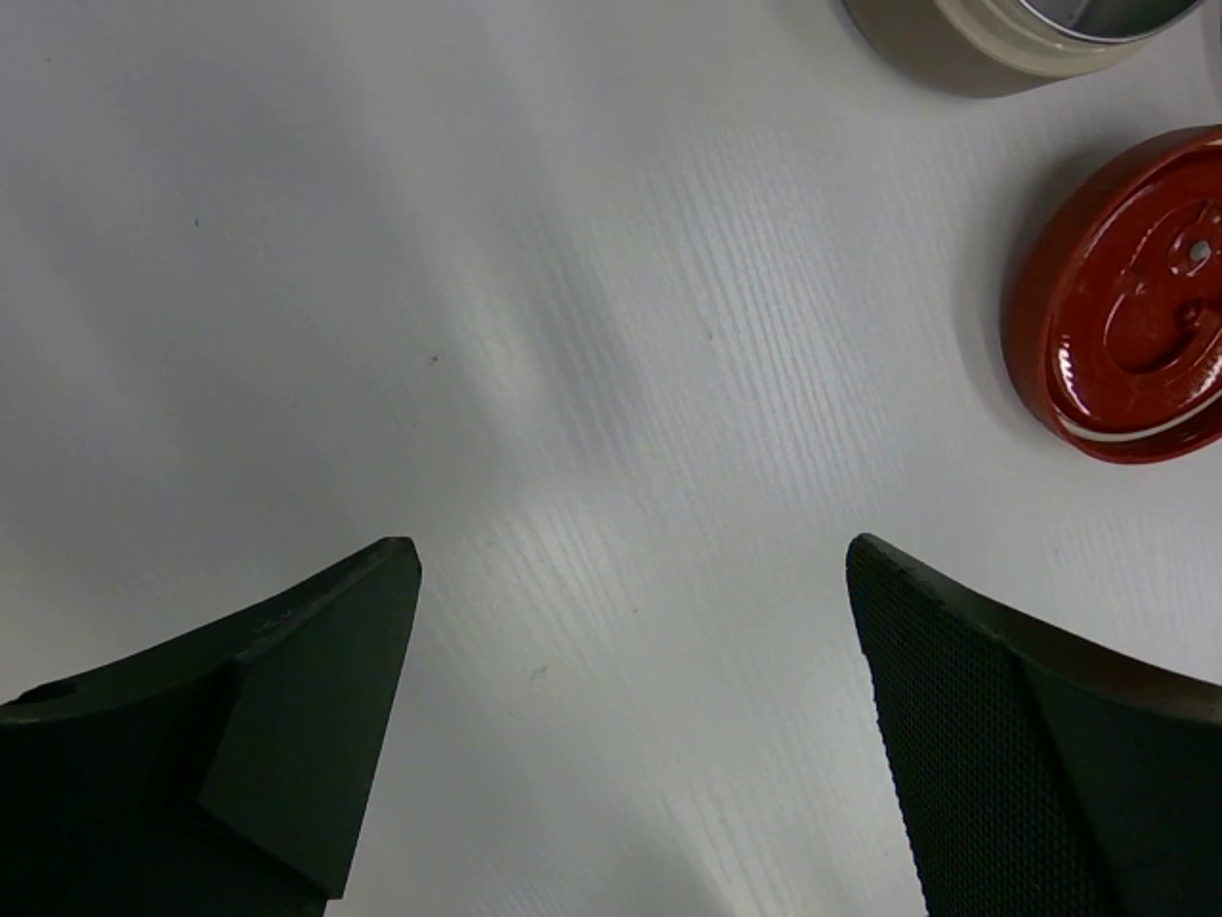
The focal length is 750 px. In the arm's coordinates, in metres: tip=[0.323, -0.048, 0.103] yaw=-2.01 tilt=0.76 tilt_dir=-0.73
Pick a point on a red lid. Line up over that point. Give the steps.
Red lid: pixel (1114, 329)
Spot straight below the gripper: (554, 479)
Gap right in the image: about 0.201 m
Gap up in the image: about 0.047 m
Image right, in the arm's axes = (cos(yaw), sin(yaw)) = (cos(-2.01), sin(-2.01)) = (-0.425, -0.905)
Image up, in the arm's axes = (-sin(yaw), cos(yaw)) = (0.905, -0.425)
Move = gap right * image right + gap up * image up = 0.201 * (-0.425, -0.905) + 0.047 * (0.905, -0.425) = (-0.043, -0.202) m
Goal = tip + move = (0.323, -0.048) + (-0.043, -0.202) = (0.280, -0.250) m
Length of the move = sqrt((-0.043)^2 + (-0.202)^2) = 0.207 m
Lined up to begin with (within 0.02 m)? 0.207 >= 0.02, so no
